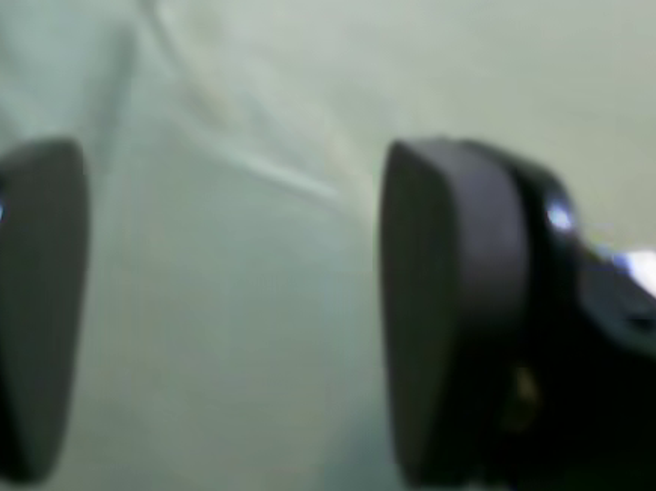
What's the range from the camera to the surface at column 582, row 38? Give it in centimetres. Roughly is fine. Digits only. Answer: 30
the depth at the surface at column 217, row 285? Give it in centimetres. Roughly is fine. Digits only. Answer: 23
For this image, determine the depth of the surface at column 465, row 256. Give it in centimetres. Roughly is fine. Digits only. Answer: 9
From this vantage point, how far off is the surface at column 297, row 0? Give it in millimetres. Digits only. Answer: 264
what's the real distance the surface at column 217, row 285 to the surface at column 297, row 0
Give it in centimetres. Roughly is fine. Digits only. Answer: 10
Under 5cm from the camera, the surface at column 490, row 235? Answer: No
